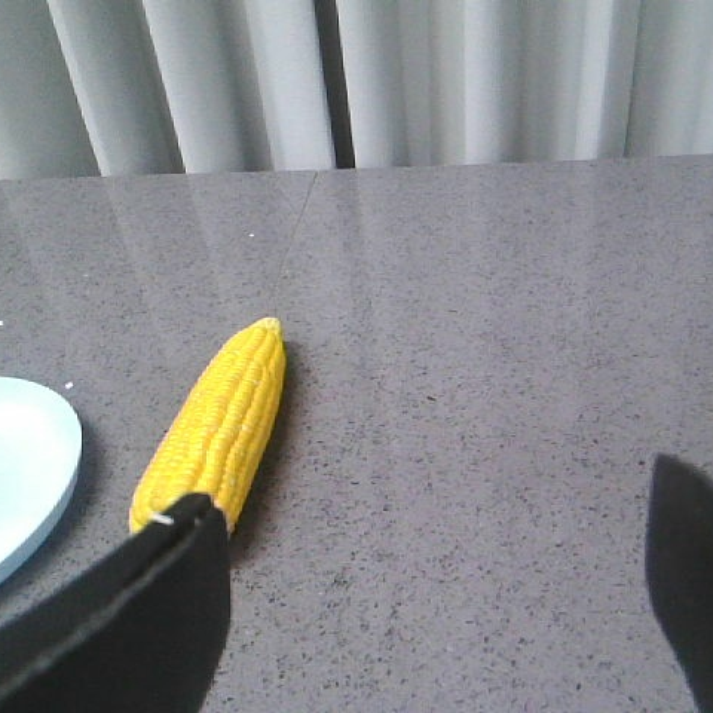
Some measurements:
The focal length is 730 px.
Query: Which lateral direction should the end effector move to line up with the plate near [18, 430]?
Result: Left.
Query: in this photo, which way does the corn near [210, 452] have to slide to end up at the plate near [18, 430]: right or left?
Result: Left.
